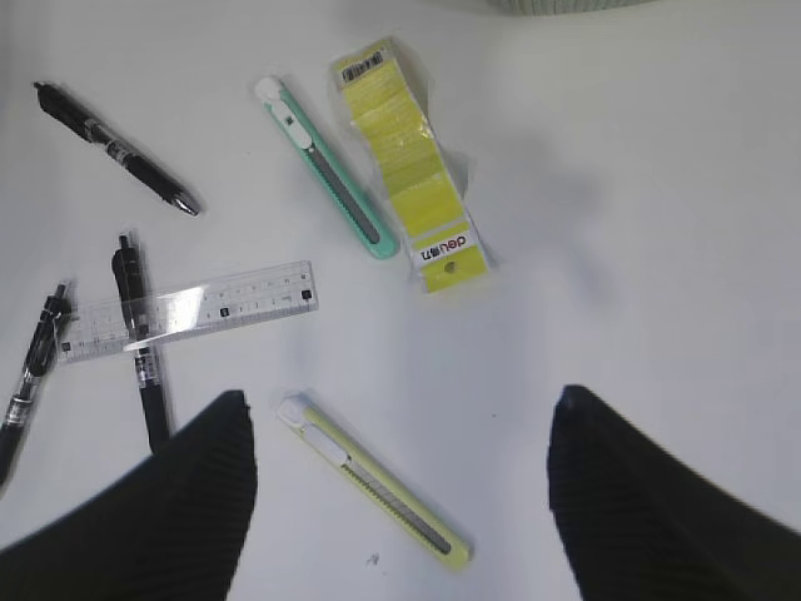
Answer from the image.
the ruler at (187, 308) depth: 0.368m
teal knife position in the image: (323, 169)
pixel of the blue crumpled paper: not visible
